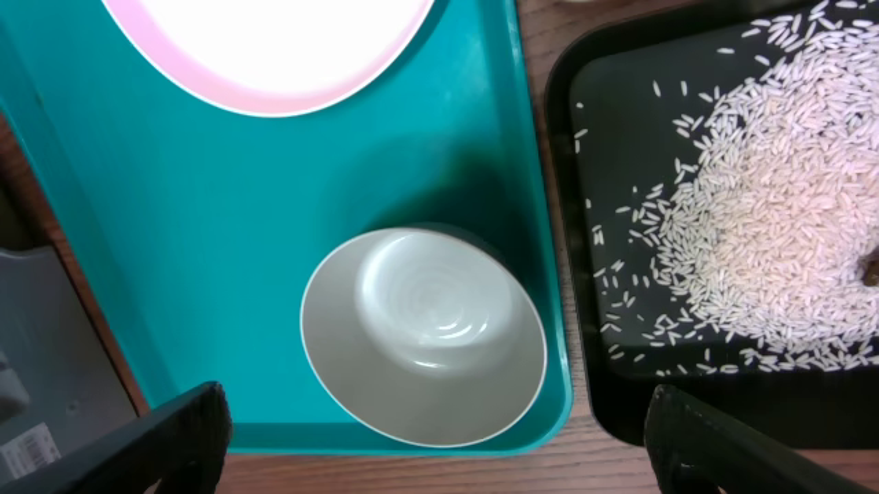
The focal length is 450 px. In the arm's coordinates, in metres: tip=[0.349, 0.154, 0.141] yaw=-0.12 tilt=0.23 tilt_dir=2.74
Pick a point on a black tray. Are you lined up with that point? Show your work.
Black tray: at (811, 406)
Where the gripper would land: (499, 215)
Error right in the picture ≈ 0.162 m
Error up in the picture ≈ -0.087 m
Picture right, in the arm's axes = (cos(yaw), sin(yaw)) = (cos(-0.12), sin(-0.12)) = (0.993, -0.120)
Picture up, in the arm's axes = (-sin(yaw), cos(yaw)) = (0.120, 0.993)
Move = error right · picture right + error up · picture up = 0.162 · (0.993, -0.120) + (-0.087) · (0.120, 0.993) = (0.150, -0.106) m
Goal = tip + move = (0.349, 0.154) + (0.150, -0.106) = (0.499, 0.048) m
Length of the move = √(0.150² + (-0.106)²) = 0.184 m
Lined up (within 0.02 m)? 0.184 ≥ 0.02, so no
